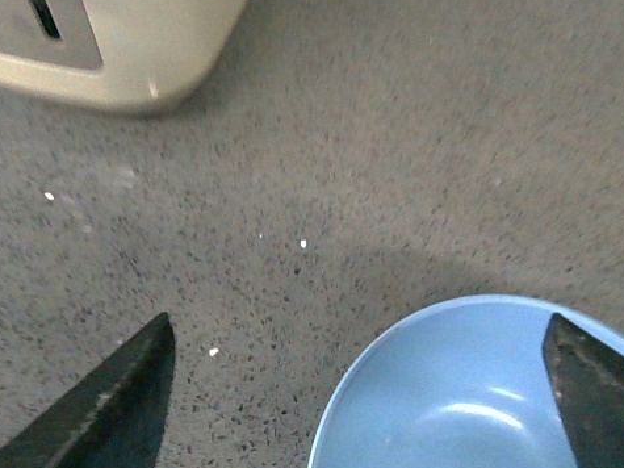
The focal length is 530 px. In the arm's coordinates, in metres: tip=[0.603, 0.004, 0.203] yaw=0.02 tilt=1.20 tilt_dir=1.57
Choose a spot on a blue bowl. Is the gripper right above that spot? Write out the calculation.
Blue bowl: pixel (442, 434)
Going straight down, the gripper lands at: (313, 432)
Gap right in the picture: about 0.055 m
Gap up in the picture: about 0.015 m
Picture right, in the arm's axes = (cos(yaw), sin(yaw)) = (cos(0.02), sin(0.02)) = (1.000, 0.020)
Picture up, in the arm's axes = (-sin(yaw), cos(yaw)) = (-0.020, 1.000)
Move = gap right * picture right + gap up * picture up = 0.055 * (1.000, 0.020) + 0.015 * (-0.020, 1.000) = (0.055, 0.016) m
Target = tip + move = (0.603, 0.004) + (0.055, 0.016) = (0.658, 0.020) m
Length of the move = sqrt(0.055^2 + 0.016^2) = 0.057 m
Lined up (within 0.02 m)? 0.057 >= 0.02, so no
